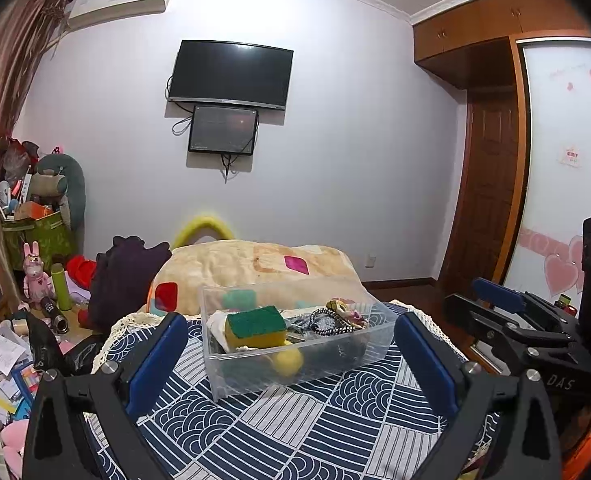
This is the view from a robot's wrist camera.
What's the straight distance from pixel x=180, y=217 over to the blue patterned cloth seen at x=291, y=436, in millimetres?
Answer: The straight-line distance between pixel x=180, y=217 and the blue patterned cloth seen at x=291, y=436 is 1515 mm.
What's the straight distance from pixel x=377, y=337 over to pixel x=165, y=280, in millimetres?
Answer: The straight-line distance between pixel x=377, y=337 and pixel x=165, y=280 is 610 mm.
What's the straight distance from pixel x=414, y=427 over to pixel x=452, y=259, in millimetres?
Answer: The straight-line distance between pixel x=414, y=427 and pixel x=452, y=259 is 2305 mm.
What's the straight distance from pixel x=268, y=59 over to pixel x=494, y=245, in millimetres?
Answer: The straight-line distance between pixel x=268, y=59 and pixel x=494, y=245 is 2171 mm.
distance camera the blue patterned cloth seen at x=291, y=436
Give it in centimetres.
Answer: The blue patterned cloth seen at x=291, y=436 lies at roughly 20.2 cm from the camera.
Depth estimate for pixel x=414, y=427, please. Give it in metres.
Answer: The camera is separated from pixel x=414, y=427 by 0.201 m.
